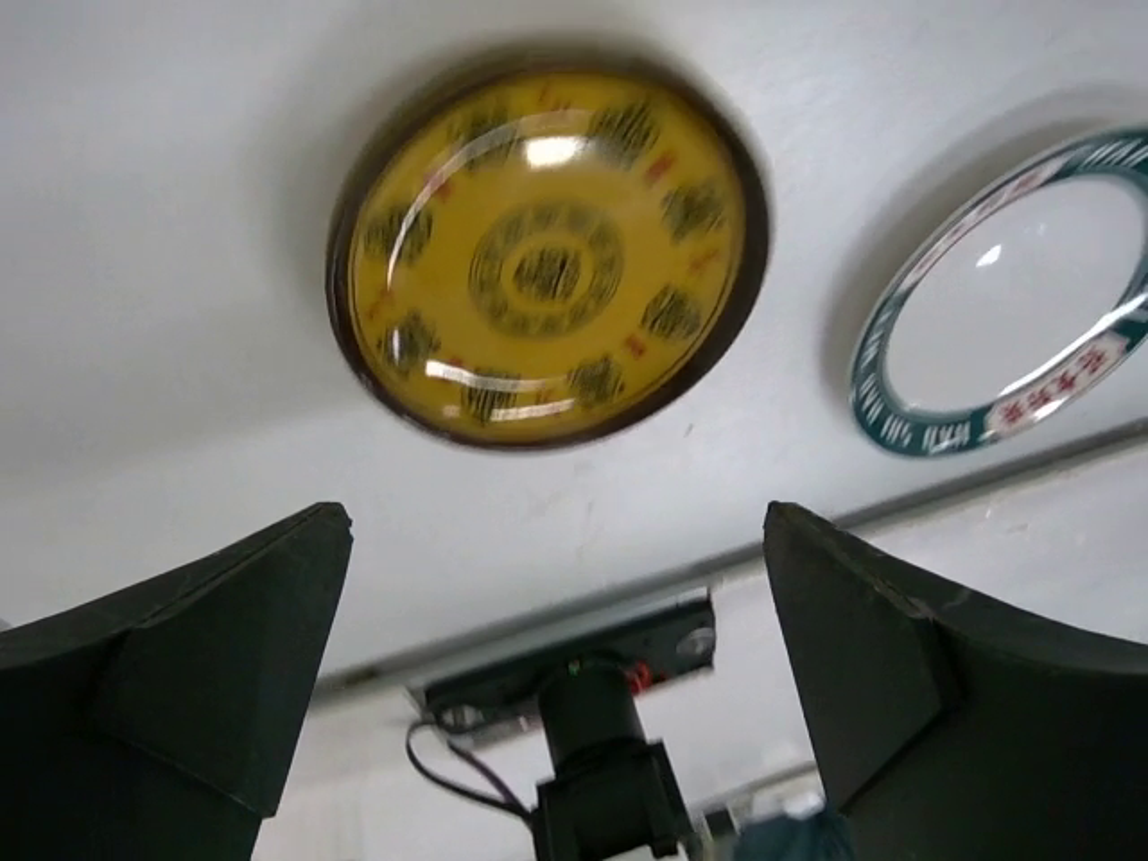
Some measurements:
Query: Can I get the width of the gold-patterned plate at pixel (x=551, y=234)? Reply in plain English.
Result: For the gold-patterned plate at pixel (x=551, y=234), the width is 147 mm.
